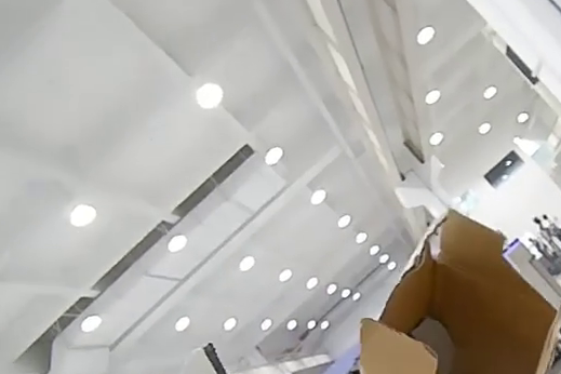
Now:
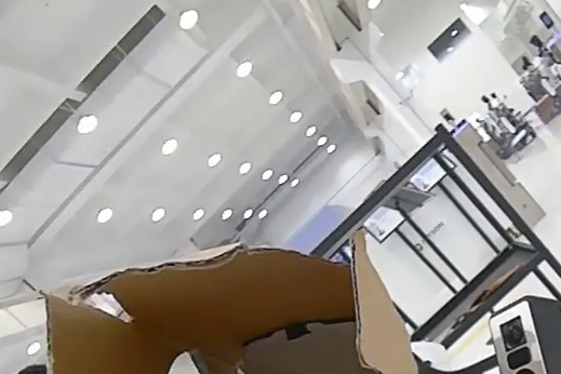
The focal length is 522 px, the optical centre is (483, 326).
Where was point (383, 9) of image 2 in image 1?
[444, 144]
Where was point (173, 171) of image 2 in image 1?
[248, 285]
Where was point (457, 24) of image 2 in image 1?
[511, 155]
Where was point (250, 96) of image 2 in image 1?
[322, 220]
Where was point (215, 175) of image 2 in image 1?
[285, 289]
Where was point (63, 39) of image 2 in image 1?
[169, 170]
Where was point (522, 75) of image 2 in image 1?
out of view
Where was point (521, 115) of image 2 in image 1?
out of view
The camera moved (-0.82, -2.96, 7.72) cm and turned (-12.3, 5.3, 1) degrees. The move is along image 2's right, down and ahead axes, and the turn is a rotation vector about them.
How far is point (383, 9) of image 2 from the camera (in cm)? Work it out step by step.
Match in image 1: (444, 144)
Lens distortion: too large to triangulate
Depth by eye: about 524.9 cm
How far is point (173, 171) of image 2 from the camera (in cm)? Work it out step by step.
Match in image 1: (248, 285)
Lens distortion: small
Corrected for the turn = (248, 285) rotated by (12.3, -5.3, -1) degrees = (174, 168)
Shift in y = 168 - 171 = -3 px, too small to triangulate
Depth by eye: about 539.1 cm
